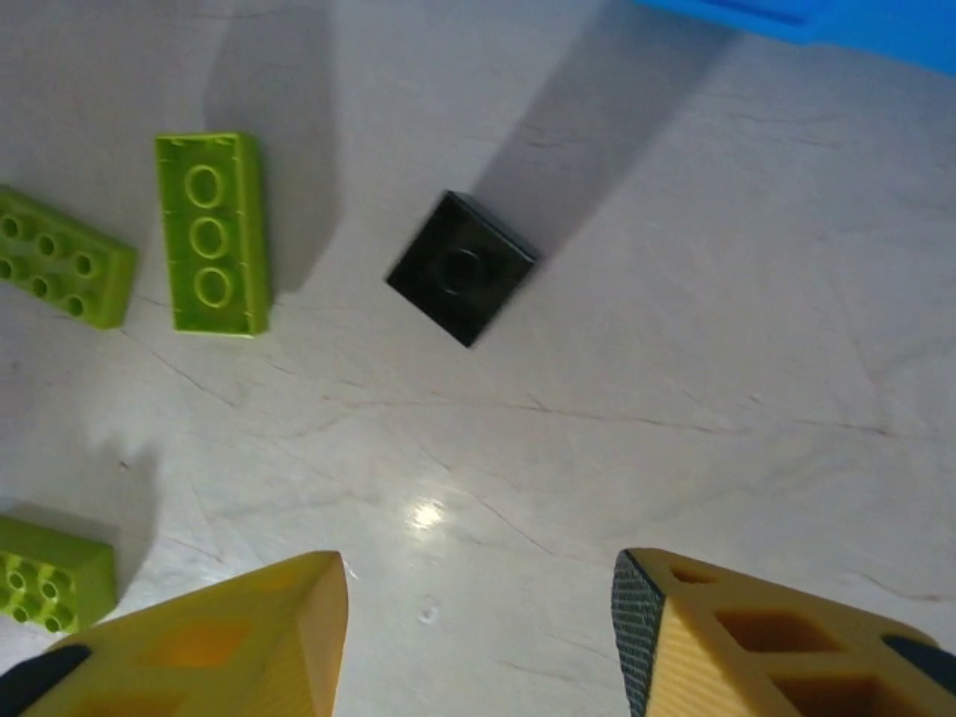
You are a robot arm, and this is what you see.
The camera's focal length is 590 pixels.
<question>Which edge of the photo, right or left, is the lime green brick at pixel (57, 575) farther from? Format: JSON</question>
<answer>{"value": "right"}</answer>
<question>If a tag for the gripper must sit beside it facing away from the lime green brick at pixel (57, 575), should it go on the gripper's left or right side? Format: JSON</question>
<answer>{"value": "right"}</answer>
